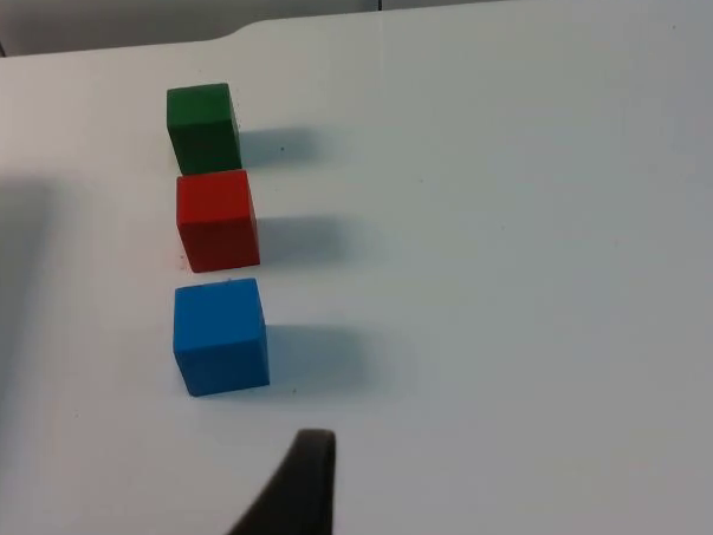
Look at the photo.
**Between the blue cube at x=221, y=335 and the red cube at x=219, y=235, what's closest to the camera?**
blue cube

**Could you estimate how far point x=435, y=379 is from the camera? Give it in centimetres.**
44.4

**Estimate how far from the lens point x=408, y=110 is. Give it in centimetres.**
62.9

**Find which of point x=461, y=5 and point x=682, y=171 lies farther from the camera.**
point x=461, y=5

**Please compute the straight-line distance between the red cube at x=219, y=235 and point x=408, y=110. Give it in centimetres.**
22.8

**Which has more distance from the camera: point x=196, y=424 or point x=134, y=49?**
point x=134, y=49

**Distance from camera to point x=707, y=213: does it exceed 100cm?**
no

